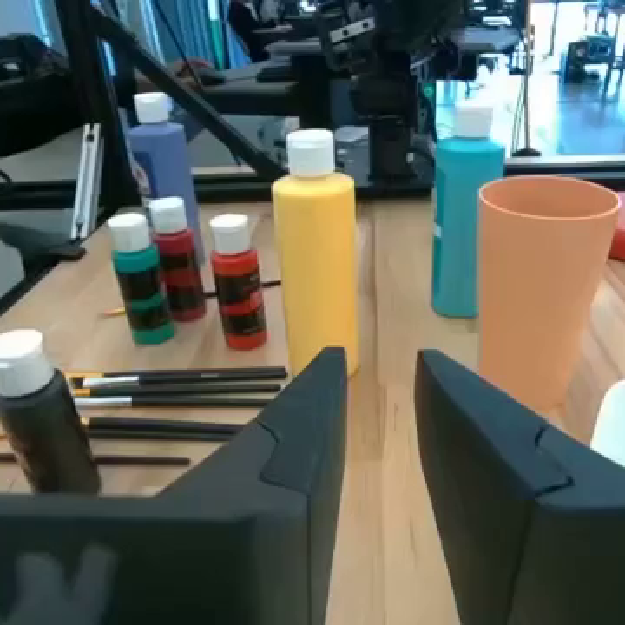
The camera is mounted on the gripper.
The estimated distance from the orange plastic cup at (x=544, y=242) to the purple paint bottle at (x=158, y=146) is 352 millimetres.
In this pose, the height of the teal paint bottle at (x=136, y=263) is 98 millimetres.
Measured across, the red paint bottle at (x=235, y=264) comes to 31 millimetres.
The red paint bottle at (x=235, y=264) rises 96 millimetres from the work surface.
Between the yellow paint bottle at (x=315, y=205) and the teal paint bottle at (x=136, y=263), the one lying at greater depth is the teal paint bottle.
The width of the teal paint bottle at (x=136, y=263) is 30 millimetres.
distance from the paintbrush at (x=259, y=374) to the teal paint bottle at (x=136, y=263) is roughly 122 millimetres
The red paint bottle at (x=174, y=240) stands 97 millimetres high.
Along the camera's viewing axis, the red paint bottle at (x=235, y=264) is 396 millimetres out.
